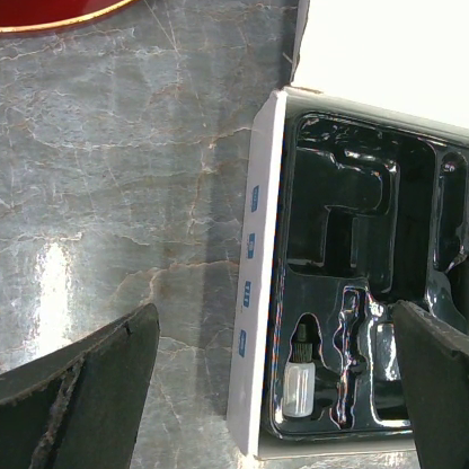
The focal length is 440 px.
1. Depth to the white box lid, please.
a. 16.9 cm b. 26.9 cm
b. 26.9 cm
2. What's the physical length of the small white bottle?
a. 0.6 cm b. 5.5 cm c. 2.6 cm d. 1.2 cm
b. 5.5 cm
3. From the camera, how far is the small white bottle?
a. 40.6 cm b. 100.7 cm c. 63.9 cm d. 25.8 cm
d. 25.8 cm
